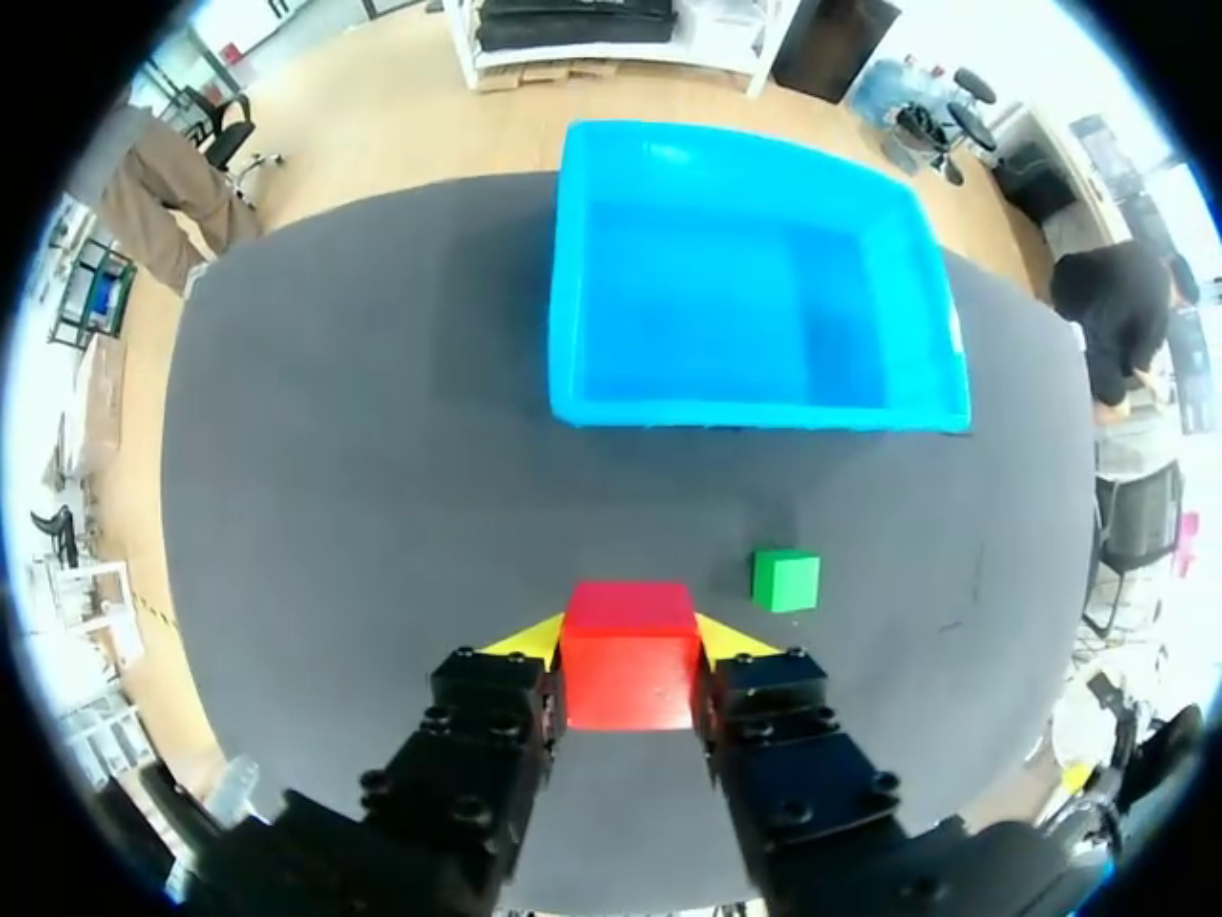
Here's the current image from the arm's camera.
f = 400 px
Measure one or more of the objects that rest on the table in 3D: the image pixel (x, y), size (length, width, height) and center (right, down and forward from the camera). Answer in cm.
- green cube: [785, 579], [3.2, 3.2, 2.9], [9.8, 6.8, 20.7] cm

